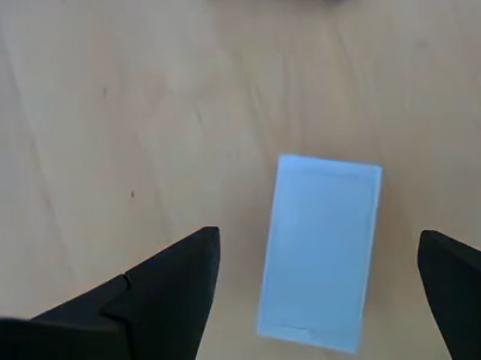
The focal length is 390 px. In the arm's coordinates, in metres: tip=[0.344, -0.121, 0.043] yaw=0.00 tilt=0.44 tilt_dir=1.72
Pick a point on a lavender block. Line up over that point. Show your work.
Lavender block: pixel (321, 253)
Where the gripper would land: (316, 239)
Error right in the picture ≈ 0.002 m
Error up in the picture ≈ -0.004 m
Picture right, in the arm's axes = (cos(yaw), sin(yaw)) = (cos(0.00), sin(0.00)) = (1.000, 0.000)
Picture up, in the arm's axes = (-sin(yaw), cos(yaw)) = (0.000, 1.000)
Move = error right · picture right + error up · picture up = 0.002 · (1.000, 0.000) + (-0.004) · (0.000, 1.000) = (0.002, -0.004) m
Target = tip + move = (0.344, -0.121) + (0.002, -0.004) = (0.346, -0.125) m
Length of the move = √(0.002² + (-0.004)²) = 0.004 m
Lined up already (within 0.02 m)? 0.004 < 0.02, so yes
